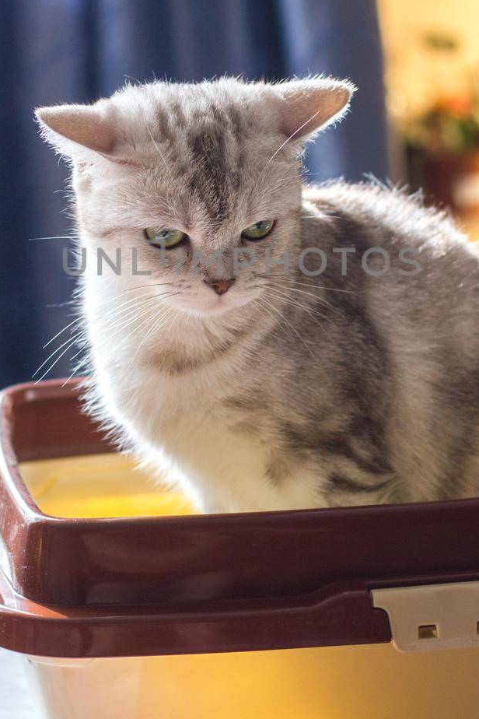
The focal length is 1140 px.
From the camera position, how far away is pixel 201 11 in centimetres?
166

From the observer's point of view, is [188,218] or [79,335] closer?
[188,218]

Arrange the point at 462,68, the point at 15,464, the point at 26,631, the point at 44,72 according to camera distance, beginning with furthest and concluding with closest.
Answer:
the point at 462,68 → the point at 44,72 → the point at 15,464 → the point at 26,631

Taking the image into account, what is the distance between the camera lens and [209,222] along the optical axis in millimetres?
845

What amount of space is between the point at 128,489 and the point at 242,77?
2.59 feet

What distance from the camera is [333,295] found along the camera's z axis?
918 millimetres

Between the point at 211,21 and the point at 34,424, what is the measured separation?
852 mm

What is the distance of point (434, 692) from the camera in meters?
0.69

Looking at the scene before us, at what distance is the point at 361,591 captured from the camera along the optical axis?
25.7 inches

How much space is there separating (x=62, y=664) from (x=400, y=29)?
201cm

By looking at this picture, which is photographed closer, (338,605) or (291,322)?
(338,605)

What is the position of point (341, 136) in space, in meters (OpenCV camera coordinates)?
(0.15, -0.32, 1.65)

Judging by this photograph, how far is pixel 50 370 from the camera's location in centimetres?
144

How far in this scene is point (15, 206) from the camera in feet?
5.15

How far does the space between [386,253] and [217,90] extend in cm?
20

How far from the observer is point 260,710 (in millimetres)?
686

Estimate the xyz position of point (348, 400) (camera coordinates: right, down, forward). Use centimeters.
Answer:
(8, 3, 88)

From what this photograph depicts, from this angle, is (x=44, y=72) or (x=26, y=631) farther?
(x=44, y=72)

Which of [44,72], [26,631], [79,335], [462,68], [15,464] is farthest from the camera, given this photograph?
[462,68]

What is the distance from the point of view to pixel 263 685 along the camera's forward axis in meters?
0.68

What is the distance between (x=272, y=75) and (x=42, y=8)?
1.32 ft

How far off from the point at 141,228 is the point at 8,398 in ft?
0.72

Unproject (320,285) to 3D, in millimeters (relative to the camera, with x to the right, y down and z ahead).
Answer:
(65, -59, 911)
